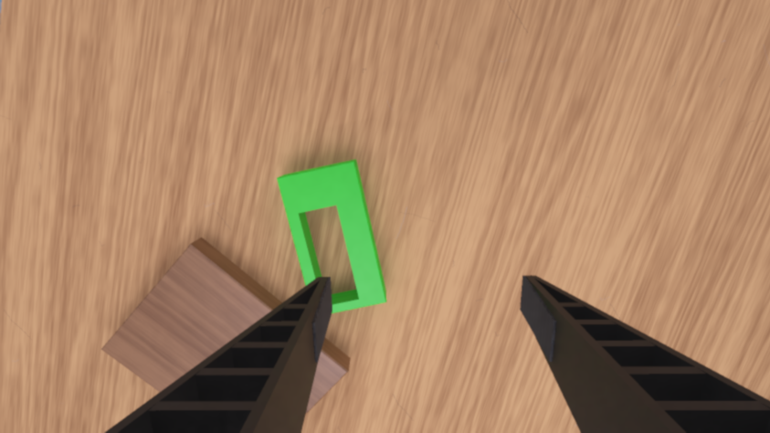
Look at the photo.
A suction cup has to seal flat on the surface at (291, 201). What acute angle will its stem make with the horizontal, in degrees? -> 90°.
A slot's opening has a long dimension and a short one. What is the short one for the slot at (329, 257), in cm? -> 2.2 cm.
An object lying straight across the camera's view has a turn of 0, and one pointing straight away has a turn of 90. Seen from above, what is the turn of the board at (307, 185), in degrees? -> 78°.
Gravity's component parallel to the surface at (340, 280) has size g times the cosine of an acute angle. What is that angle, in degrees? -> 90°.
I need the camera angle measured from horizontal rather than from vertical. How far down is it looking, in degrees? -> 78°.
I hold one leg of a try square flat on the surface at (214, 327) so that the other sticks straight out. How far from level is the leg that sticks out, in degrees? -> 90°.
